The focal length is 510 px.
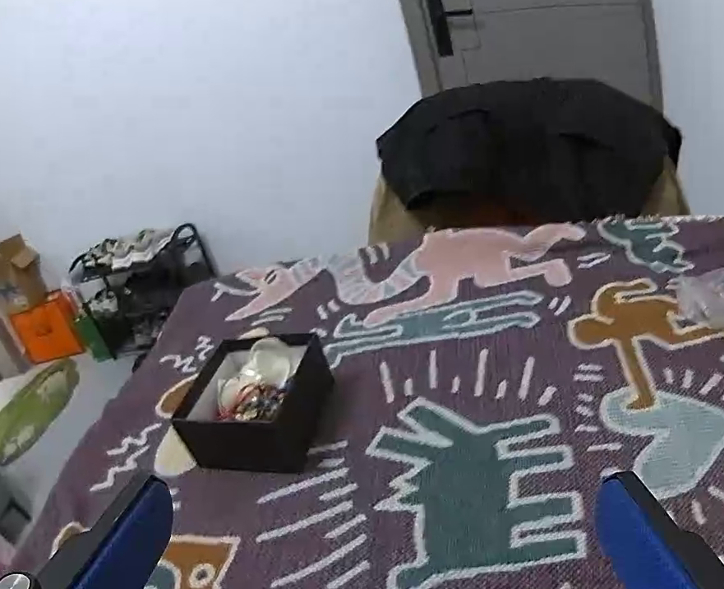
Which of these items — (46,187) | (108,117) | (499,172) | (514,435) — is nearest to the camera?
(514,435)

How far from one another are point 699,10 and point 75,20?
2.239 metres

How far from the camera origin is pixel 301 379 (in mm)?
404

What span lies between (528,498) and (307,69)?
170.7 cm

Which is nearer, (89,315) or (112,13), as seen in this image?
(112,13)

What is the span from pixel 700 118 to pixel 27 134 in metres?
2.689

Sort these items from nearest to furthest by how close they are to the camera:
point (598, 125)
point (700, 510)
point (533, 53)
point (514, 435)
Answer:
1. point (700, 510)
2. point (514, 435)
3. point (598, 125)
4. point (533, 53)

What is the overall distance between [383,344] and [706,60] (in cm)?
137.7

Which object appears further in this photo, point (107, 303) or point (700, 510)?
point (107, 303)

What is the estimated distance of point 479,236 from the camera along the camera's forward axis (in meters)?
0.614

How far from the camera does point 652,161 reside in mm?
658

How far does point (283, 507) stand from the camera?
0.355m

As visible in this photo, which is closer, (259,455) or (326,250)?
(259,455)

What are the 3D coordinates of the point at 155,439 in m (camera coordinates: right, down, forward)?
(-0.208, 0.142, 0.463)

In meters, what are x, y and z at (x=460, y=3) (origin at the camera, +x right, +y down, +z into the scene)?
(0.321, -0.993, 1.496)

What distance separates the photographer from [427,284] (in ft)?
1.943

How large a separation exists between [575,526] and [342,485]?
0.174 metres

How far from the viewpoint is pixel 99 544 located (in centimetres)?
7.7

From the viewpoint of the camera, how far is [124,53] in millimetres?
1699

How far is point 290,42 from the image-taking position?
64.87 inches

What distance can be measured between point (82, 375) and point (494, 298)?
2260 millimetres

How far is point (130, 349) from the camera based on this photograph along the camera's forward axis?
2.216 m

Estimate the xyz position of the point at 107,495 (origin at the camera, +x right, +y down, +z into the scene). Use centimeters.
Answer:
(-24.2, 18.3, 40.5)
